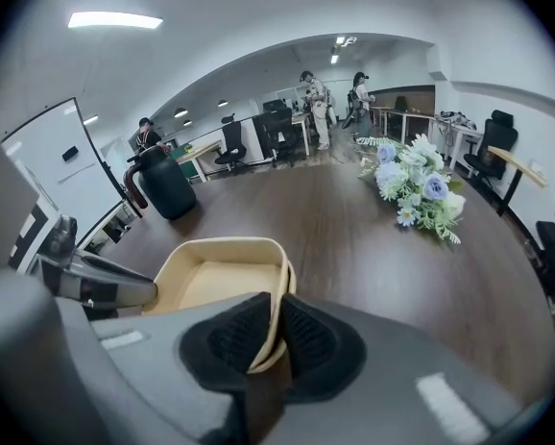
Between the surface at (357, 200) and the surface at (151, 186), which is nearer the lens?
Answer: the surface at (357, 200)
What distance separates the surface at (306, 235) from the camera? Measure in millimeters.
Answer: ~230 millimeters
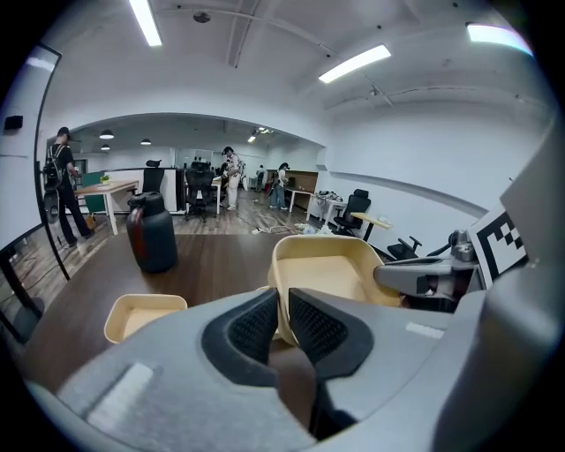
Between the surface at (376, 182) and the surface at (249, 169), which is nearer the lens?
Answer: the surface at (376, 182)
What distance separates the surface at (290, 189) from the camera? Measure in millimeters.
Answer: ~4230 millimeters
